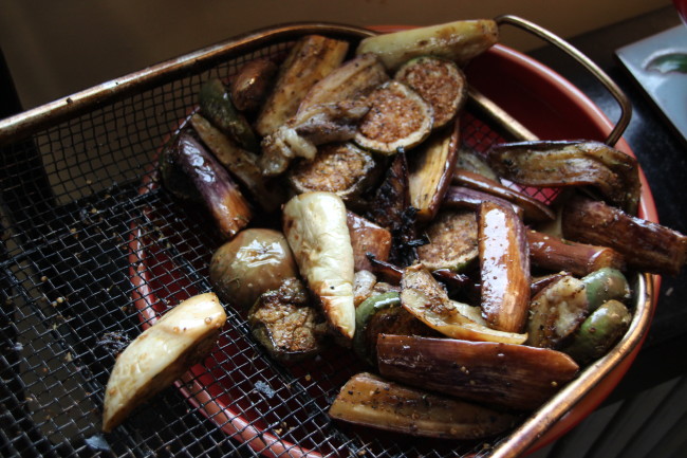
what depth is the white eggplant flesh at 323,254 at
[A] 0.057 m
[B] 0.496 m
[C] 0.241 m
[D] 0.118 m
B
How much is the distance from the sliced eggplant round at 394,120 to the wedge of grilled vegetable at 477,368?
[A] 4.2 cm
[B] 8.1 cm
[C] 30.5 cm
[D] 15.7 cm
D
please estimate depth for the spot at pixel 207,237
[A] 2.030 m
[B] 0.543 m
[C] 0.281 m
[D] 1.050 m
B
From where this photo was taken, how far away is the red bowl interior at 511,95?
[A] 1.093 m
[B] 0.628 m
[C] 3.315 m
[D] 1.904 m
B
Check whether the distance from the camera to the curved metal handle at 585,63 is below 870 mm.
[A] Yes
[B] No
A
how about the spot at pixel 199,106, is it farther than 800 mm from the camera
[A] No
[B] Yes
A
